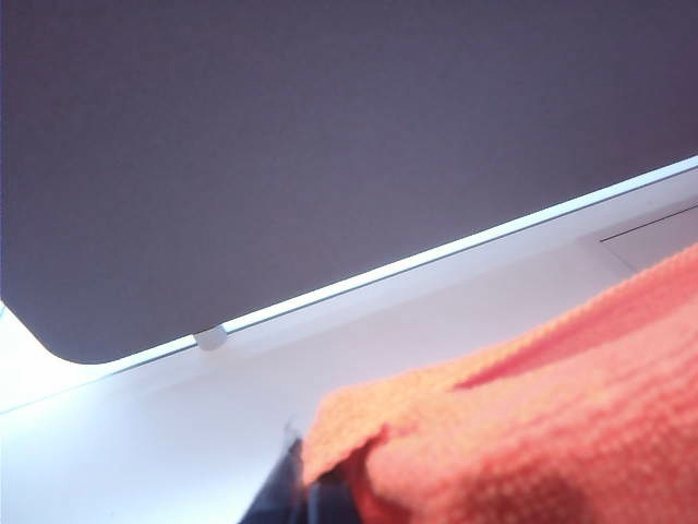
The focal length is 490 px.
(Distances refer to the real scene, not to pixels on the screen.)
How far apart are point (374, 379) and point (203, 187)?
0.170 metres

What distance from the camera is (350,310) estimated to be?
39.6cm

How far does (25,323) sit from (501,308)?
12.95 inches

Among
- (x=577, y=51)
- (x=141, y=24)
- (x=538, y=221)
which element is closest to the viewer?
(x=141, y=24)

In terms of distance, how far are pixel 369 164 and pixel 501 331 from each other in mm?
149

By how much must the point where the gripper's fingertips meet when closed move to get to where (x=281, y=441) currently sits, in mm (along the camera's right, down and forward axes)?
(-40, 77, 224)

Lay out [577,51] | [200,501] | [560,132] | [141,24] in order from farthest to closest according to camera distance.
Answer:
1. [560,132]
2. [577,51]
3. [200,501]
4. [141,24]

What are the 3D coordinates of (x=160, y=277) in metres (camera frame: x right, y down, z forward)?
(-0.135, 0.010, 0.340)

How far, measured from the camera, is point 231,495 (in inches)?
11.77

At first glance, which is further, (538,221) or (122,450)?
(538,221)

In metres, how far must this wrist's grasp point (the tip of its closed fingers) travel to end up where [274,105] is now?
0.240

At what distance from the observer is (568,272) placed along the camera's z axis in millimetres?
380

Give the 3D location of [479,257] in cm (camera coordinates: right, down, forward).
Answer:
(10.1, -0.5, 41.2)

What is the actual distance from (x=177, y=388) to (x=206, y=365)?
2.6cm

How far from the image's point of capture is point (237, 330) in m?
0.404

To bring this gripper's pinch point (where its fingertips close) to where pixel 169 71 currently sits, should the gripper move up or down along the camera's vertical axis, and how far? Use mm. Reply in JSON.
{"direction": "up", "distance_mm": 140}

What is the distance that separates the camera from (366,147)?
326 millimetres

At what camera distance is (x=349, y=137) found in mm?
318

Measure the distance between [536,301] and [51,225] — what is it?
32.4cm

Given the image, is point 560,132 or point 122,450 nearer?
point 122,450

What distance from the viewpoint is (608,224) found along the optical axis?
0.411m

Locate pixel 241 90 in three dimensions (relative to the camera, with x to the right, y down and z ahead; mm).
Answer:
(-66, -98, 281)

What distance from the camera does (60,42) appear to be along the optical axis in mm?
242

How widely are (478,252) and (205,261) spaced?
220mm

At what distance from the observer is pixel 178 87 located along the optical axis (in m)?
0.270

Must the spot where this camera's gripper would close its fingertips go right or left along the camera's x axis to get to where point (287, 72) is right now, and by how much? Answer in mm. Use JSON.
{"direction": "left", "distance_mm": 31}

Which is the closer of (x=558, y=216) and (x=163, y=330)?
(x=163, y=330)
